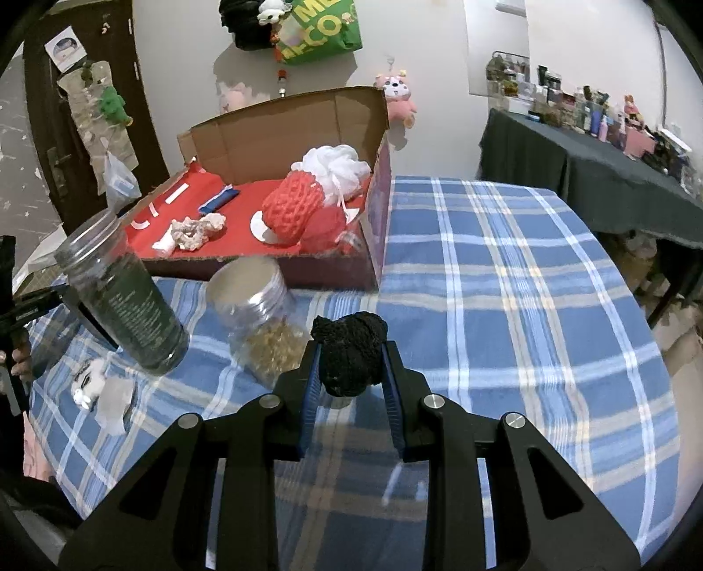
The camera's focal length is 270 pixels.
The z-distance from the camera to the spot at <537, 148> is 558 mm.
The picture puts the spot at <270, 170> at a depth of 431 mm.
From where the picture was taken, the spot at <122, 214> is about 1068 mm away.
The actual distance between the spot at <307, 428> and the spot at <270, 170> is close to 445 mm.
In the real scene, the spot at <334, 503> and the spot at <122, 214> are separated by 1634 mm, point to point.
